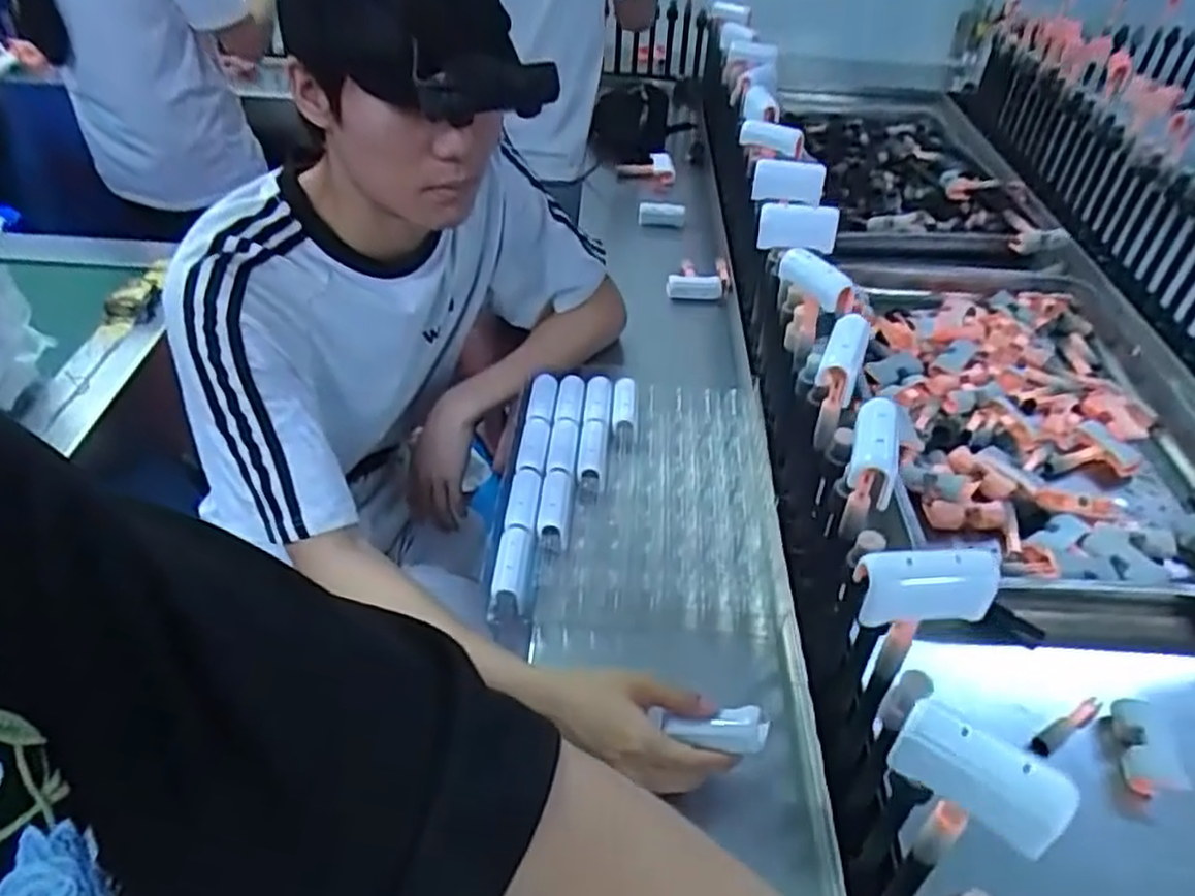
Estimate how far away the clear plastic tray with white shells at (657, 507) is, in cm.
82.8
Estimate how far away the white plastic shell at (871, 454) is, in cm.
54.1
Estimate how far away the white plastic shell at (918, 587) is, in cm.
46.8
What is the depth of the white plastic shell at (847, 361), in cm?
63.8
